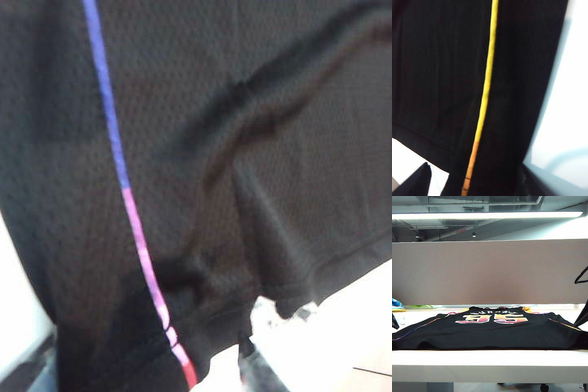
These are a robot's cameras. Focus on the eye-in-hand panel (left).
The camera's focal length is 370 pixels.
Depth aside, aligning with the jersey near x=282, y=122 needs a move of 0.05 metres to the right and 0.03 metres up.
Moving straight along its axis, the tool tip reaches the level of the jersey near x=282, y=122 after 0.09 metres.
